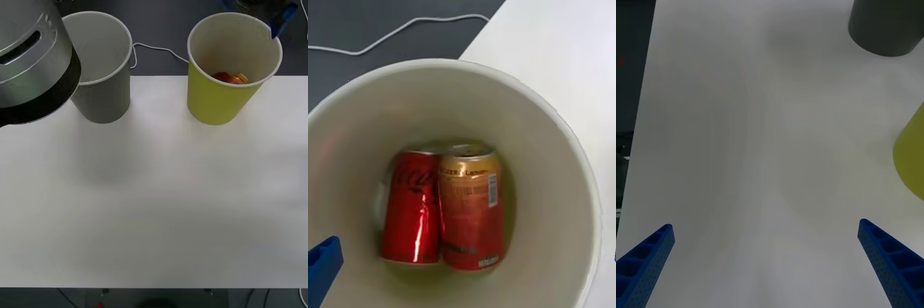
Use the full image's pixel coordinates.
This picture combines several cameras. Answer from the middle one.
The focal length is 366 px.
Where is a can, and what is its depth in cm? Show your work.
Location: (472, 209)
Endpoints: (467, 146), (473, 271)
Apparent span = √((473 - 467)² + (271 - 146)²) = 125 px
True span ≈ 12.1 cm
Depth = focal length · true span / apparent span = 366 · 12.1 / 125 = 35.4 cm
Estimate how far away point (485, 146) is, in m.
0.379
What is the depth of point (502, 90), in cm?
25.7
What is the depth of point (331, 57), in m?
1.248
